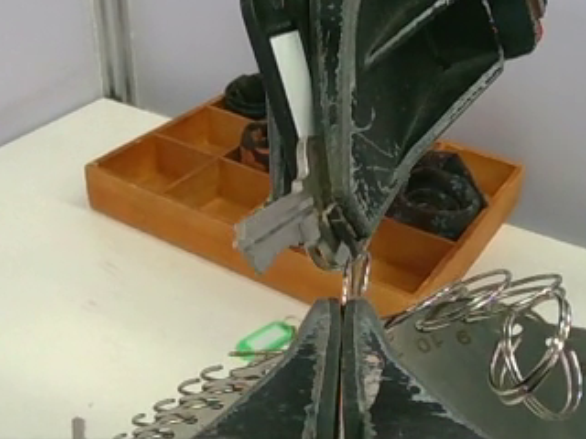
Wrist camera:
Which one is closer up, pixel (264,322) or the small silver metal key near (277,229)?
the small silver metal key near (277,229)

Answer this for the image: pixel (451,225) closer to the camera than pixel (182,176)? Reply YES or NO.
YES

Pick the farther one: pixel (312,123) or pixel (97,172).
pixel (97,172)

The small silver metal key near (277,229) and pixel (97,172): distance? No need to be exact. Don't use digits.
fifty-nine centimetres

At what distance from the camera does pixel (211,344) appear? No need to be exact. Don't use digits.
fifty-six centimetres

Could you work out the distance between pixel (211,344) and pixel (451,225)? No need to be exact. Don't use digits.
twenty-two centimetres

